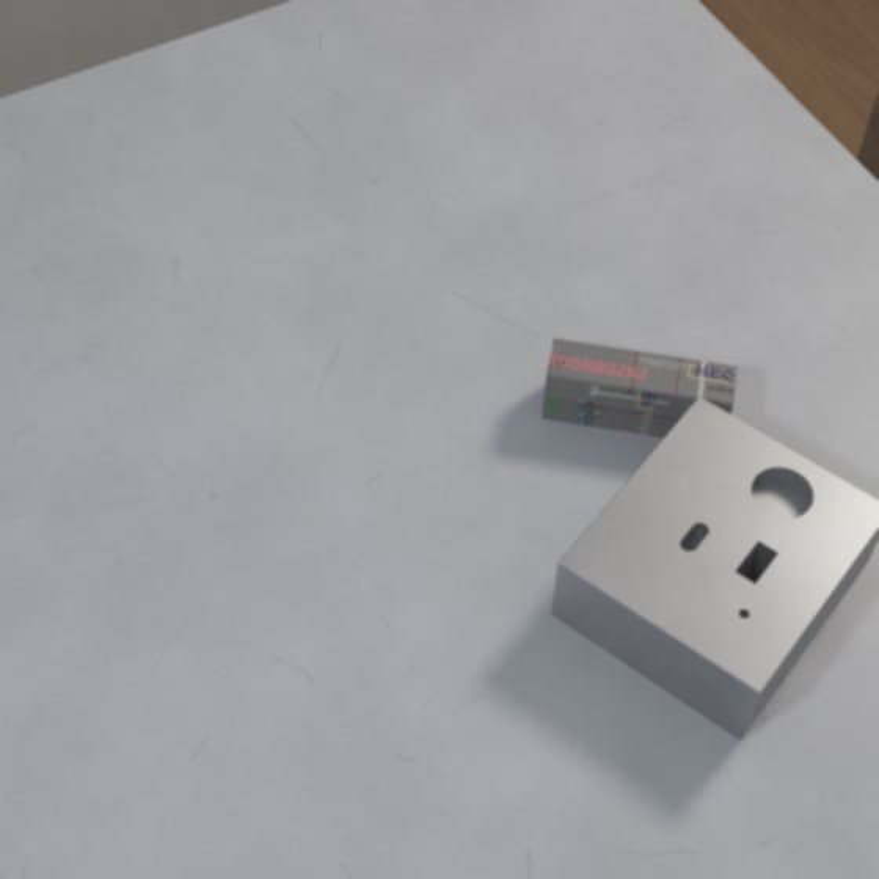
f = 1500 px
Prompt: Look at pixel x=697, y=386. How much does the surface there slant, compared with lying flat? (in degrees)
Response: 0°

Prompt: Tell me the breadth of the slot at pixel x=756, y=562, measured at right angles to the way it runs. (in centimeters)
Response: 1 cm

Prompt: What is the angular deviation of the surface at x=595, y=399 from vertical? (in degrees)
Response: 0°

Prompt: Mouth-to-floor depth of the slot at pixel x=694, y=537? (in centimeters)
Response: 1 cm

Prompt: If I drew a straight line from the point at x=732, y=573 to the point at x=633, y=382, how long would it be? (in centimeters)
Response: 10 cm

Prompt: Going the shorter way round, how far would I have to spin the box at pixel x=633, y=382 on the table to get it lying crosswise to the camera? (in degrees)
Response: 11°

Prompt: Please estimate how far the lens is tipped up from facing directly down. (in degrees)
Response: 35°

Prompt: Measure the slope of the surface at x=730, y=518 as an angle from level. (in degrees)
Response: 0°

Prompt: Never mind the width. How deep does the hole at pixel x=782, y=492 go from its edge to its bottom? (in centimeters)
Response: 1 cm

